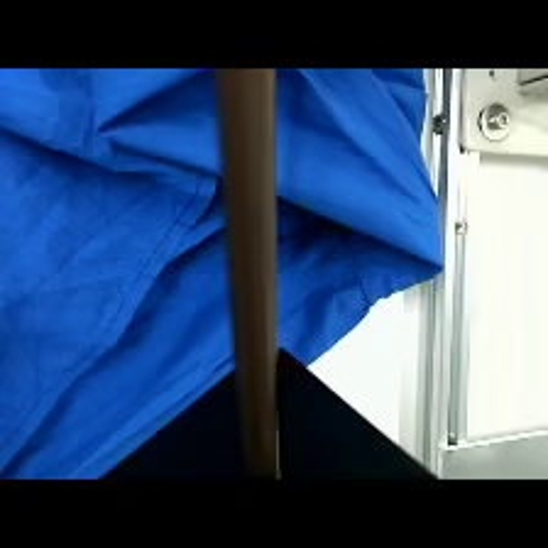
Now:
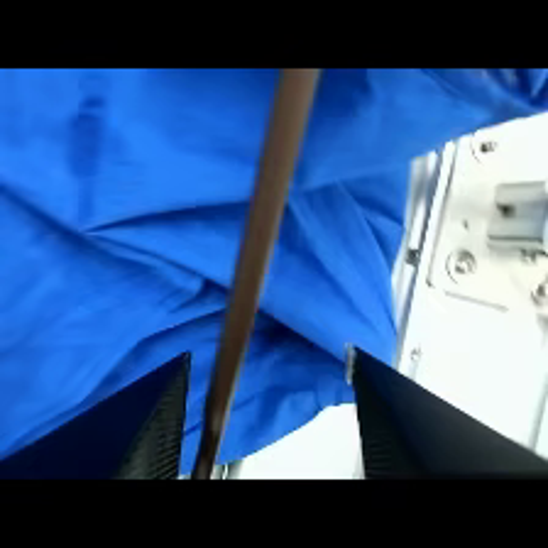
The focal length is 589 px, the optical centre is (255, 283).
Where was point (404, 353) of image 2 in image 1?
[448, 227]
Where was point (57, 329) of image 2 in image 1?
[69, 265]
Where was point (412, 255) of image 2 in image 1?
[438, 121]
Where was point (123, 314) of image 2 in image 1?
[138, 238]
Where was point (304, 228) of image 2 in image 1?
[317, 102]
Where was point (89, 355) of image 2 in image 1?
[111, 289]
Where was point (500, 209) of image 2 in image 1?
out of view
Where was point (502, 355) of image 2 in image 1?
out of view
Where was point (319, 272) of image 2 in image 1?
[343, 149]
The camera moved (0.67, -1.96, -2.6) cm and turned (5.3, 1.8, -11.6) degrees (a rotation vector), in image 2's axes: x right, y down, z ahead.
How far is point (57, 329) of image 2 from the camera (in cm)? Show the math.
Match in image 1: (69, 265)
Lens distortion: small
Corrected for the turn = (69, 265) rotated by (-5.3, -1.8, 11.6) degrees = (51, 280)
Shift in y = 280 - 329 = -49 px
Pixels from centre = 280 - 283 = -3 px
Depth = (focal length * move down - pixels from centre * move ahead) / shift = (589 * (-1.96) - (-3) * (-2.6)) / (-49) = (-1154.44 - 7.8) / (-49) = -1162.24 / (-49) = 23.7 cm
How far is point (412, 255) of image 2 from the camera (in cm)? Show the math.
Match in image 1: (438, 121)
Lens distortion: small
Corrected for the turn = (438, 121) rotated by (-5.3, -1.8, 11.6) degrees = (437, 216)
Shift in y = 216 - 255 = -39 px
Pixels from centre = 216 - 283 = -67 px
Depth = (focal length * move down - pixels from centre * move ahead) / shift = (589 * (-1.96) - (-67) * (-2.6)) / (-39) = (-1154.44 - 174.2) / (-39) = -1328.64 / (-39) = 34.1 cm
